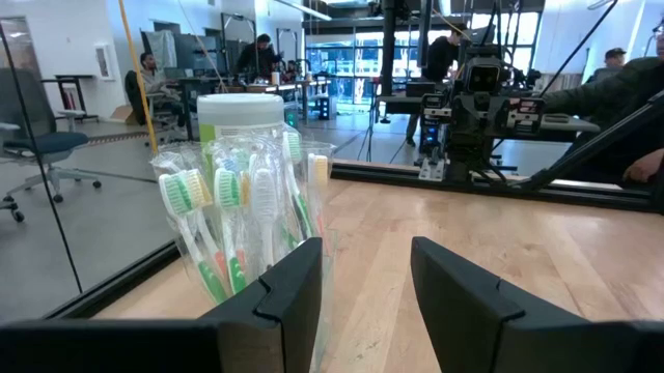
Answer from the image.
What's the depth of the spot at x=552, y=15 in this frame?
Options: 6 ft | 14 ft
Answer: 14 ft
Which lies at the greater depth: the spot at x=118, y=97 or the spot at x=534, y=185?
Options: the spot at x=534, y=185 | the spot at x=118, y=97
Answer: the spot at x=118, y=97
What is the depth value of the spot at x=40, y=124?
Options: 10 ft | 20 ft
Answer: 10 ft
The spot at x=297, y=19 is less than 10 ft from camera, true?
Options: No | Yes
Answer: No
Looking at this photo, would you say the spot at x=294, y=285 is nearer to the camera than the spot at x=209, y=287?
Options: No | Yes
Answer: Yes
